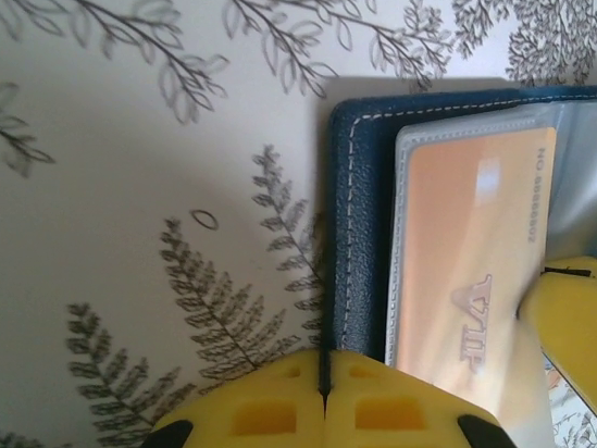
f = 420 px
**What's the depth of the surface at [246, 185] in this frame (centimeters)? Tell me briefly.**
About 7.3 centimeters.

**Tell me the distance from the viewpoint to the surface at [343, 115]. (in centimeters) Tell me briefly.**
I'd estimate 7.7 centimeters.

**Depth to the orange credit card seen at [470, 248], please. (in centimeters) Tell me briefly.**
Around 9.7 centimeters.

